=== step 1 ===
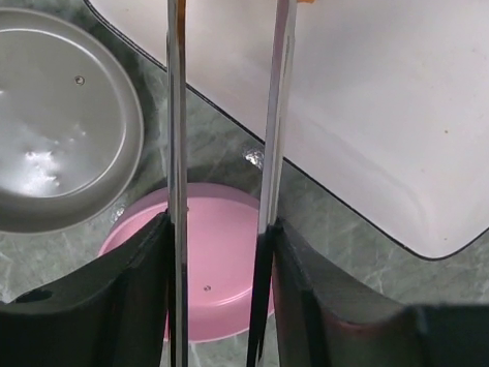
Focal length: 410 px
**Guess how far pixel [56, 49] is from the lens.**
19.9cm.

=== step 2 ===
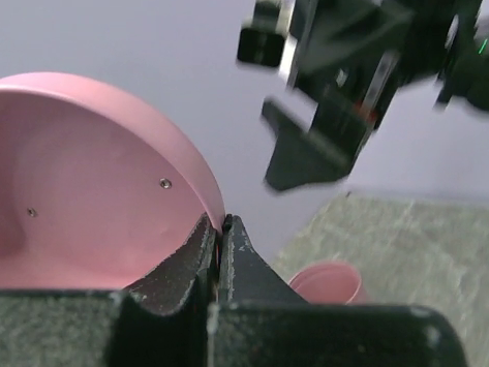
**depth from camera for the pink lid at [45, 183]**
14.9cm.

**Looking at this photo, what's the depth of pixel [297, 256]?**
89.1cm.

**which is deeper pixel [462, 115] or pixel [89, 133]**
Pixel [462, 115].

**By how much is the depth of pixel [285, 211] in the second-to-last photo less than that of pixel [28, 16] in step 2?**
31.6cm.

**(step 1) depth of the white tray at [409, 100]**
21.8cm.

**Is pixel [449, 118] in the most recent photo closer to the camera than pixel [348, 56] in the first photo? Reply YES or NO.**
NO.

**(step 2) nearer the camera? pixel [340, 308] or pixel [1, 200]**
Pixel [340, 308].

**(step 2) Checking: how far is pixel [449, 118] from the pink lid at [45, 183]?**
81.3cm.

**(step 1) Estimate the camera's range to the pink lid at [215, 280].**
26.1cm.

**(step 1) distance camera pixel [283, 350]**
9.4cm.

